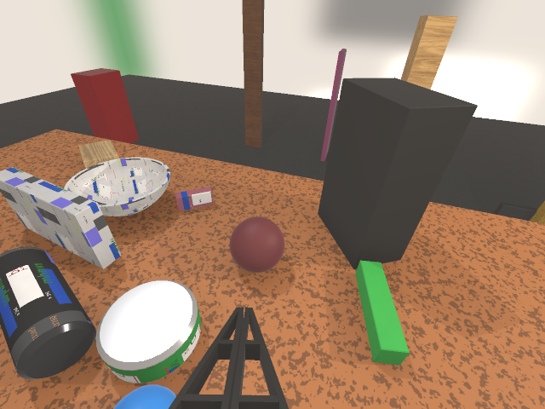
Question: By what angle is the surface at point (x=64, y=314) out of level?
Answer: 34°.

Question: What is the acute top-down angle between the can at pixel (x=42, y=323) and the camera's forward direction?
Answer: 51°.

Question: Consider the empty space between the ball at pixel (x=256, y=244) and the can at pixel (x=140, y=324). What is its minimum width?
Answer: 0.058 metres.

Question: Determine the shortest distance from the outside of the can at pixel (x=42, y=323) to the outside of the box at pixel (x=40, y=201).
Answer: 0.024 metres.

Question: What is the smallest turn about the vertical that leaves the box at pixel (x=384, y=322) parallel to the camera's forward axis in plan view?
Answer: 4°.

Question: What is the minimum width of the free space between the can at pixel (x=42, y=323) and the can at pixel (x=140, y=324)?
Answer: 0.006 metres.

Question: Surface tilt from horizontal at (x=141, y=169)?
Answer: 55°.

